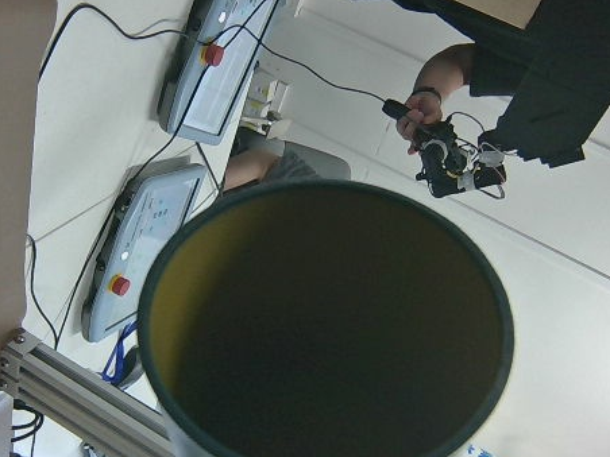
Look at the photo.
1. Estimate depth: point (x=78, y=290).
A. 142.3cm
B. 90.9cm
B
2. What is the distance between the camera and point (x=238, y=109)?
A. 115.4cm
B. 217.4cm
A
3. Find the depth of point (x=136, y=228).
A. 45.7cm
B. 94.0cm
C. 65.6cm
B
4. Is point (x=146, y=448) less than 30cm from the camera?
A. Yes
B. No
B
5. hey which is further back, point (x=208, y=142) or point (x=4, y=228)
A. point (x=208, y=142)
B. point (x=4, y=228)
A
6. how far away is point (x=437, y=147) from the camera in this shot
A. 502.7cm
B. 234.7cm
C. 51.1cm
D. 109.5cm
D
